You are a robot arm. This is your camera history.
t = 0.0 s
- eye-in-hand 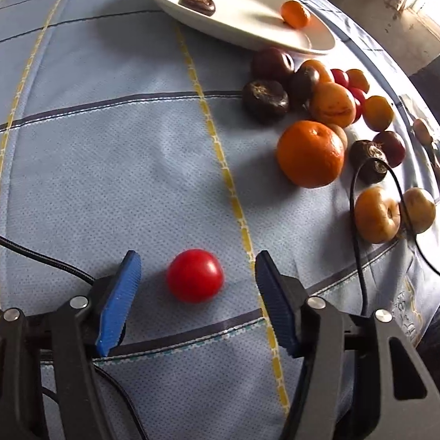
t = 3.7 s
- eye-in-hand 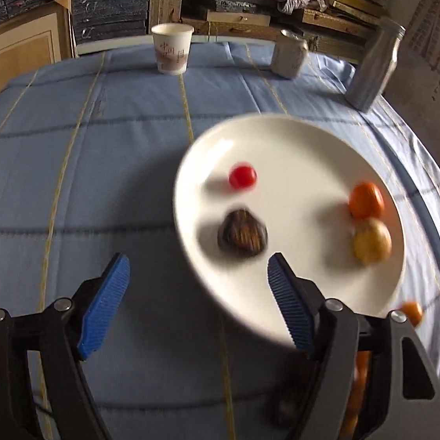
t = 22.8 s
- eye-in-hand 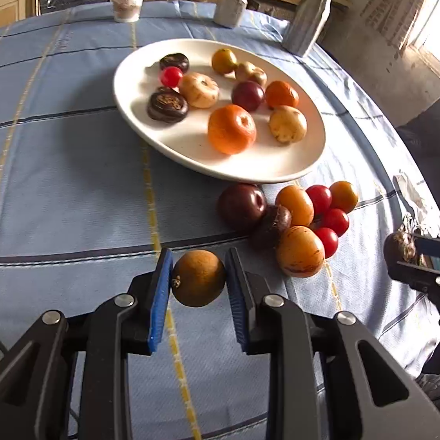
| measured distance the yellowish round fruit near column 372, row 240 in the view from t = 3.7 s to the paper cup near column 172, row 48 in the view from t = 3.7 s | 393 millimeters |
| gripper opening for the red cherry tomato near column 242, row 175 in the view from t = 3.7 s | 28 millimeters |
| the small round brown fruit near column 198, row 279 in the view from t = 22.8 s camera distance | 106 millimeters |
